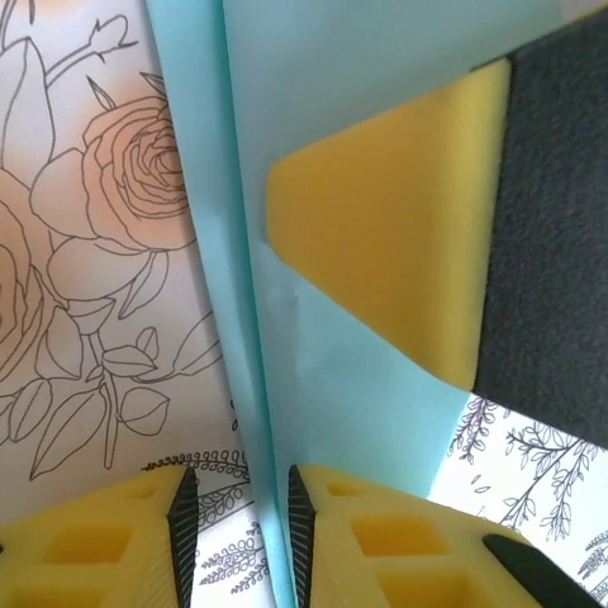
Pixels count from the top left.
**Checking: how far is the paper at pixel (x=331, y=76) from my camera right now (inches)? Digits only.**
3.7

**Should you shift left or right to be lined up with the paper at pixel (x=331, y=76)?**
right

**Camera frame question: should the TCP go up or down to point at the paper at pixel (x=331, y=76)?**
up

